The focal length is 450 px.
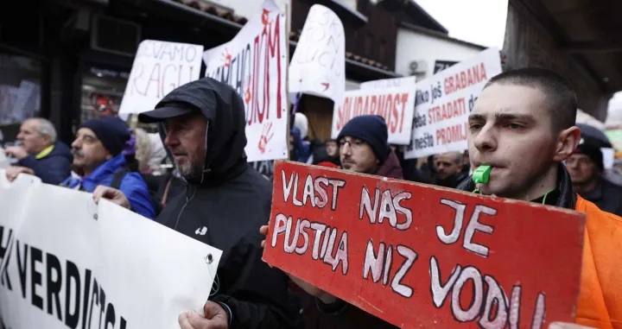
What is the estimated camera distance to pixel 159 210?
255 cm

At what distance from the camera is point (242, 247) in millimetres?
1538

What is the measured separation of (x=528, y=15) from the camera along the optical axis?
209cm

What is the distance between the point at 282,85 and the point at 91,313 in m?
1.42

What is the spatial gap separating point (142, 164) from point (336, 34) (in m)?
2.06

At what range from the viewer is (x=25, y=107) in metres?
6.18

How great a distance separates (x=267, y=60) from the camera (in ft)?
8.52

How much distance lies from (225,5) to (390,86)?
4378 millimetres

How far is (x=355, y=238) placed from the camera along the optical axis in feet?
3.38

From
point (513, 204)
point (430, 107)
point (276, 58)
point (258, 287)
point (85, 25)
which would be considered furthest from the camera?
point (85, 25)

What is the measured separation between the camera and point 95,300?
5.43ft

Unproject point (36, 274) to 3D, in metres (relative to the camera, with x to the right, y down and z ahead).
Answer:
(-1.24, 0.50, 2.01)

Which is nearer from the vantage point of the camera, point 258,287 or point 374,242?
point 374,242

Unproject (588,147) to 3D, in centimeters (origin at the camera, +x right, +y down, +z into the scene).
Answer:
(179, -11, 287)

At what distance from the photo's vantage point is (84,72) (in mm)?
6406

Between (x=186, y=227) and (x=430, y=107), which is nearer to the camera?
(x=186, y=227)

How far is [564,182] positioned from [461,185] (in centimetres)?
28

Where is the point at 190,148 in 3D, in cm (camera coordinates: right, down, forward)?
(-48, -7, 179)

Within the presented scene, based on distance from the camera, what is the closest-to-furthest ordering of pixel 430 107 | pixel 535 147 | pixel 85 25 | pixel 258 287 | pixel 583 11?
1. pixel 535 147
2. pixel 258 287
3. pixel 583 11
4. pixel 430 107
5. pixel 85 25

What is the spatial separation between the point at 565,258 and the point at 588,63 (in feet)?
7.52

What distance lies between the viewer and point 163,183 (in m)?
3.80

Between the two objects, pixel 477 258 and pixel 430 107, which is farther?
pixel 430 107

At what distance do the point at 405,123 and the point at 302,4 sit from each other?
23.2 ft
